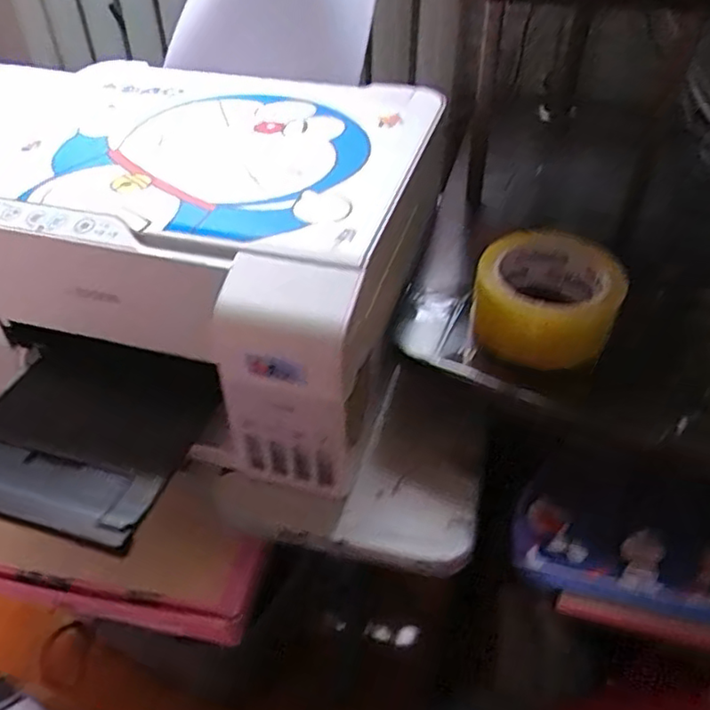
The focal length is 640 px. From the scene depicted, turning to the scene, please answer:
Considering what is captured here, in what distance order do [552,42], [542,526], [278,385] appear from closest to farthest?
1. [278,385]
2. [542,526]
3. [552,42]

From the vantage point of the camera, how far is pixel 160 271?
1.368 ft

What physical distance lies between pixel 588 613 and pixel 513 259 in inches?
10.50

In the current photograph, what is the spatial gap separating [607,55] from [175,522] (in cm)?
67.2

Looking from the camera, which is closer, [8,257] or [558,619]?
[8,257]

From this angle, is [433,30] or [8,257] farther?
[433,30]

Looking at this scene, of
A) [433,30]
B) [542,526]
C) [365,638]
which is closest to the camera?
[542,526]

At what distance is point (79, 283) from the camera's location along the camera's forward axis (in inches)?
18.07

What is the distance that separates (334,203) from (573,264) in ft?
0.646

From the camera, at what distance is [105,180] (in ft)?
1.547

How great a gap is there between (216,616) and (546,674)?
1.120 ft

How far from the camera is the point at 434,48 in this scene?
863 mm

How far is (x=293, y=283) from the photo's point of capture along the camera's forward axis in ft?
1.344

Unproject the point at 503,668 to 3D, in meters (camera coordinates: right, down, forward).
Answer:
(0.151, 0.319, 0.647)

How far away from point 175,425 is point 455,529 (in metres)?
0.237

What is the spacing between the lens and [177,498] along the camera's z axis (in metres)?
0.506

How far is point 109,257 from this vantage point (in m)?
0.427

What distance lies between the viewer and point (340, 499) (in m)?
0.472

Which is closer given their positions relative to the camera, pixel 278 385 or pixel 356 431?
pixel 278 385

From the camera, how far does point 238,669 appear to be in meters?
0.741

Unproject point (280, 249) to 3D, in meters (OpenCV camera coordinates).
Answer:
(-0.048, -0.068, 0.410)

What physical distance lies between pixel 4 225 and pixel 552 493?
17.12 inches

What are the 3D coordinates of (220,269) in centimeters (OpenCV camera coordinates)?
(-8.6, -5.5, 40.6)
